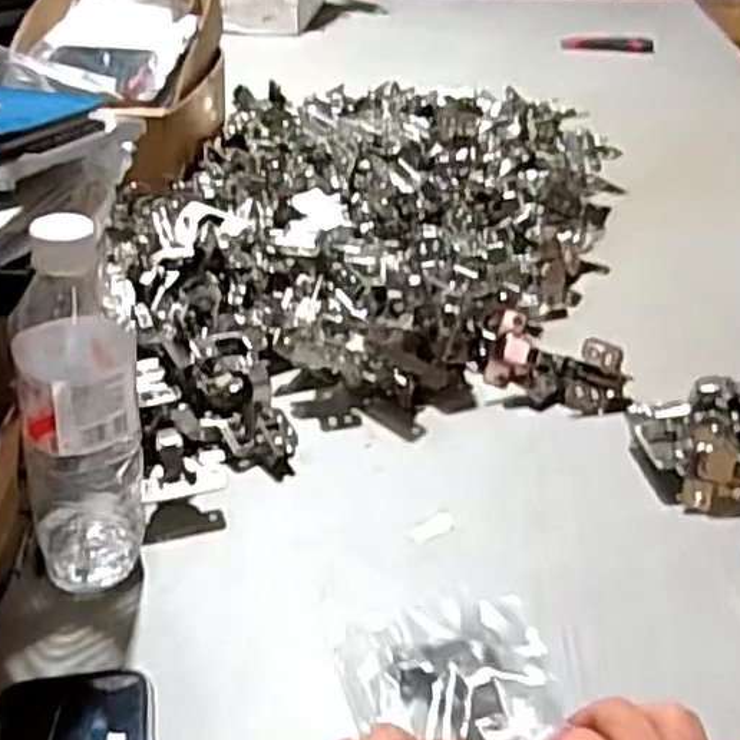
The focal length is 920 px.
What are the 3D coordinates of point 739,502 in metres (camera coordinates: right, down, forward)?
(0.243, 0.087, 0.636)

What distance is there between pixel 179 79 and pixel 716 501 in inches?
29.28

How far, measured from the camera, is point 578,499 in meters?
0.624

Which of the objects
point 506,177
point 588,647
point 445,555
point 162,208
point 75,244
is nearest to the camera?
point 75,244

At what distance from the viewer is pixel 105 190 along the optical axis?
0.594 metres

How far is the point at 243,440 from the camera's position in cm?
64.5

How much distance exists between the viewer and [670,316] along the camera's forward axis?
105.0 cm

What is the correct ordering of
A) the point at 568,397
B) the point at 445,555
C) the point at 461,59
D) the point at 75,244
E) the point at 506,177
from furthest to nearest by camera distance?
1. the point at 461,59
2. the point at 506,177
3. the point at 568,397
4. the point at 445,555
5. the point at 75,244

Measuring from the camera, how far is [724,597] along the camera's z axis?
0.556m

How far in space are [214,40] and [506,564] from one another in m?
0.864

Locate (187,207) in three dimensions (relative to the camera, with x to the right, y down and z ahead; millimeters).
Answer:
(-173, -154, 852)

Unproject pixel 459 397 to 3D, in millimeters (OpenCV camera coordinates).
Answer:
(69, 21, 727)

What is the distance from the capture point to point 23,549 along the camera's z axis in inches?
22.36

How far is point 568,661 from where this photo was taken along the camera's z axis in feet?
1.700

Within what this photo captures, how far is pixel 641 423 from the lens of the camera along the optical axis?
0.674m

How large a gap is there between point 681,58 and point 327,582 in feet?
4.257

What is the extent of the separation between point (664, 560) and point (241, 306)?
370 mm

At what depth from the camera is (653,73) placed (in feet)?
5.107

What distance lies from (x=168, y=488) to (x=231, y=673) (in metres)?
0.144

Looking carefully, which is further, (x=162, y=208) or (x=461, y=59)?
(x=461, y=59)

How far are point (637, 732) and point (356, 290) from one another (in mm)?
484

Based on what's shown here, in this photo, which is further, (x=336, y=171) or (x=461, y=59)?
(x=461, y=59)

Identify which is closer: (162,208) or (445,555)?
(445,555)
